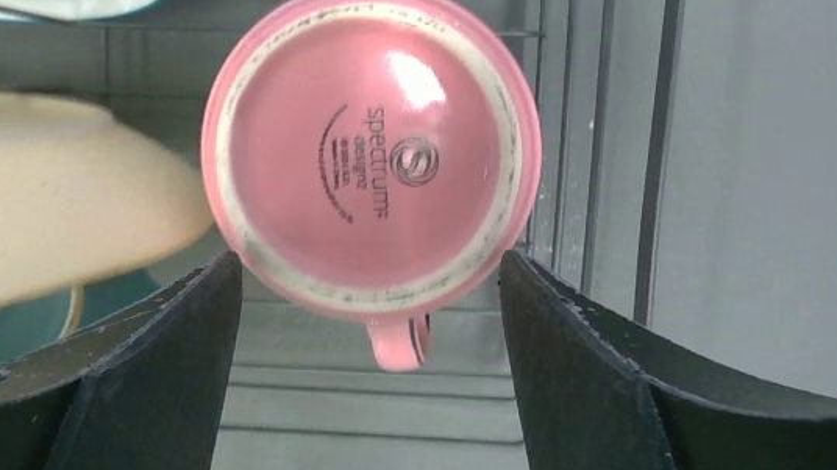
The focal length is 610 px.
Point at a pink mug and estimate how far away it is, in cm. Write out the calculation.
Location: (373, 139)
Edges: (271, 288), (469, 13)
Apparent span = √((469 − 271)² + (288 − 13)²) = 339 px
Real span ≈ 8.2 cm
Depth = focal length × real span / apparent span = 610 × 8.2 / 339 = 14.8 cm
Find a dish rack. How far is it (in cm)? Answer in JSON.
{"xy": [339, 455], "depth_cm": 30.4}
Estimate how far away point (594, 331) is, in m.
0.094
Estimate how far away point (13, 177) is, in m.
0.135
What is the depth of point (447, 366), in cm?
29.7
